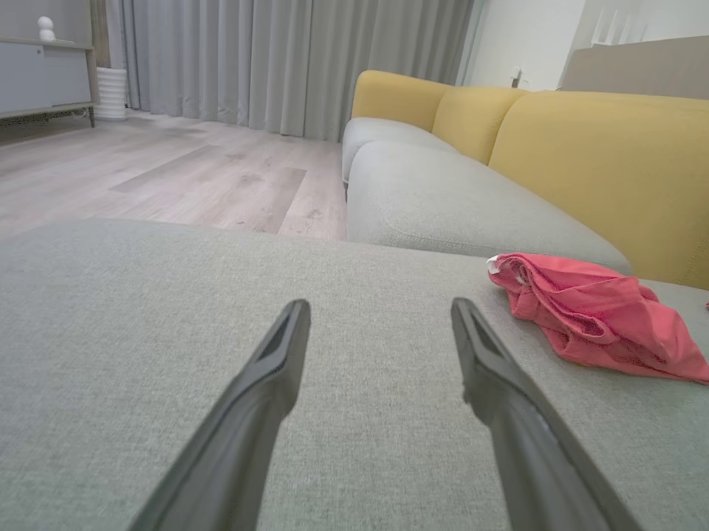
What's the z-distance of the spot at (399, 510) from the camera (m)? Answer: 0.165
How far off is the spot at (605, 166) from whoever took this picture (m)? Answer: 0.883
How far from the camera would you say the floor at (127, 169) is (m)? Answer: 1.769
From the camera, how far is the yellow backrest at (645, 169) (m)? Answer: 0.756
What is the true 3D distance from the floor at (127, 169) to the yellow backrest at (645, 169) (m)? Answer: 2.005
